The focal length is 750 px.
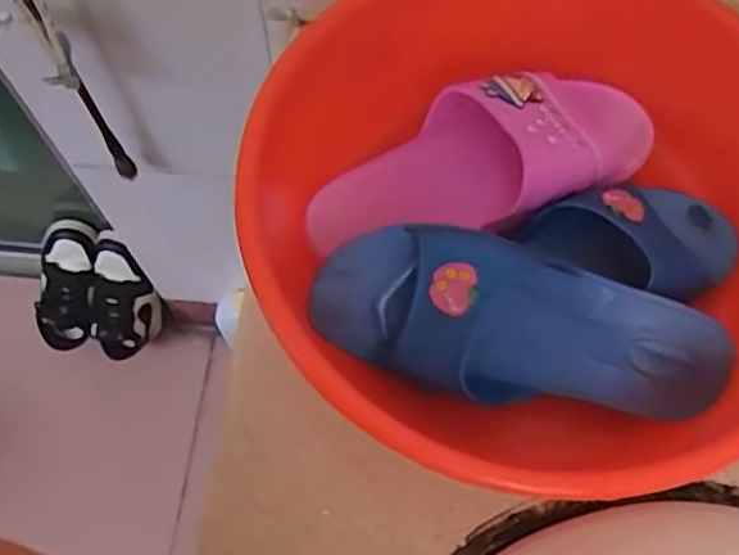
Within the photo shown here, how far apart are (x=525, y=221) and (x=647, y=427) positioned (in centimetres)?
14.1

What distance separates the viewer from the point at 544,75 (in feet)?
1.654

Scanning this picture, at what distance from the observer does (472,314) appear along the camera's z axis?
38.2 centimetres

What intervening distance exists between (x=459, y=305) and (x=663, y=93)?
0.242 meters

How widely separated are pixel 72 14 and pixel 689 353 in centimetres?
53.6

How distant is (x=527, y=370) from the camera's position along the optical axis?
402 mm

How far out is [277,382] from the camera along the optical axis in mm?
461

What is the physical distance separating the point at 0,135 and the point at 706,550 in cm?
105.5

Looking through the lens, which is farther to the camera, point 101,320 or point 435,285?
point 101,320

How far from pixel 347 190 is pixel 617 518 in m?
0.253

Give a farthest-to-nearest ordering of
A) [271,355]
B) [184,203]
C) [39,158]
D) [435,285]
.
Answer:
[39,158]
[184,203]
[271,355]
[435,285]

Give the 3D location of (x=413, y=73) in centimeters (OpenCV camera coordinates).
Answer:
(2.8, -12.8, 47.2)

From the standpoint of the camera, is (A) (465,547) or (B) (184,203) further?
(B) (184,203)

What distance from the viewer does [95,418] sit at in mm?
1229

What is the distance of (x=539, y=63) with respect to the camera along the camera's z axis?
0.505 metres

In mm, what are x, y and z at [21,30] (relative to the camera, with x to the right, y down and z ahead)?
(-264, -188, 587)

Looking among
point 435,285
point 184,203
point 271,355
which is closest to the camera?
point 435,285

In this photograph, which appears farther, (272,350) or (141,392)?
(141,392)

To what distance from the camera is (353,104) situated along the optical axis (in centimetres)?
46.6

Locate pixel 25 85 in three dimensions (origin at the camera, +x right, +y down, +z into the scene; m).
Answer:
(-0.307, -0.171, 0.689)

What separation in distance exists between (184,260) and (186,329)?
0.824 feet

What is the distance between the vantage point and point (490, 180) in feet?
1.534

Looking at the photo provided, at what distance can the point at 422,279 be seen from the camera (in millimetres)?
402
